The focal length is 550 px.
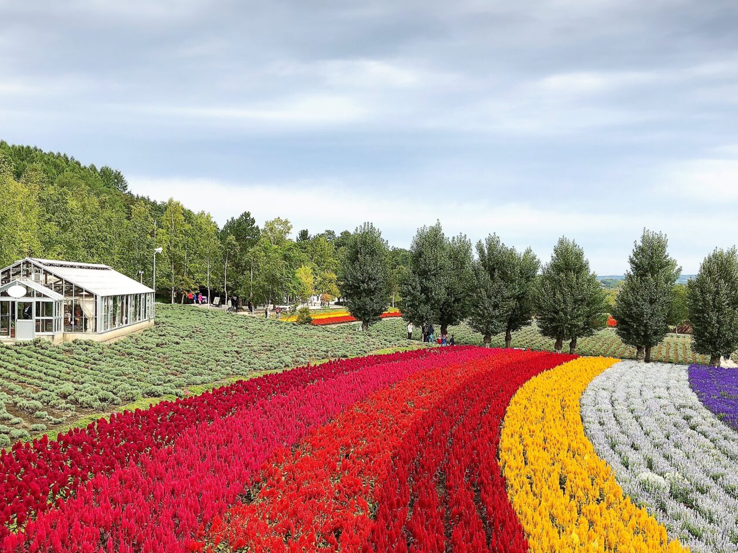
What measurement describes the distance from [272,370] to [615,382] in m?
14.4

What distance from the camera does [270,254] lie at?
6368 cm

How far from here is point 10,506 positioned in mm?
7236

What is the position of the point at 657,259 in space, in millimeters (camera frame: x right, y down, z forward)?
(20368, -1141, 37803)

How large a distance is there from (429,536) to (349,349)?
27140 millimetres

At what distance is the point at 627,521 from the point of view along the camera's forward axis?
723 centimetres

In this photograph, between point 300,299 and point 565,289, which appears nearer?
point 565,289

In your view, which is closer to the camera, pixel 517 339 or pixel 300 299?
pixel 517 339

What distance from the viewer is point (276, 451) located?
10028 mm

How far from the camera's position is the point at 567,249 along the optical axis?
42142 mm

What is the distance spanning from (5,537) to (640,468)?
9942 millimetres

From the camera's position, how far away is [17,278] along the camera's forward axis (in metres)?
30.2

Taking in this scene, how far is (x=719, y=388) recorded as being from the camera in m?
18.6

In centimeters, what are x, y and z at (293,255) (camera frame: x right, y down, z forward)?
(-1024, -258, 7673)

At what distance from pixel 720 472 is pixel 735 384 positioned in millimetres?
12517

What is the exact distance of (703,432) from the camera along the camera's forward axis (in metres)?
12.7

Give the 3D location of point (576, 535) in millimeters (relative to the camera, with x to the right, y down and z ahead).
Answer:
(2618, 3281, 6514)

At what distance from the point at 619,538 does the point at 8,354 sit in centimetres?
2698

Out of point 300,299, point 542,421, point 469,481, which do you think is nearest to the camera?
point 469,481

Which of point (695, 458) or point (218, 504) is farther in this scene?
point (695, 458)

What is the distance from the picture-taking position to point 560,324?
40.2 m

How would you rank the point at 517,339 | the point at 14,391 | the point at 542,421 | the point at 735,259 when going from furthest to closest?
the point at 517,339, the point at 735,259, the point at 14,391, the point at 542,421

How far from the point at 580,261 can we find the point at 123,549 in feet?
134
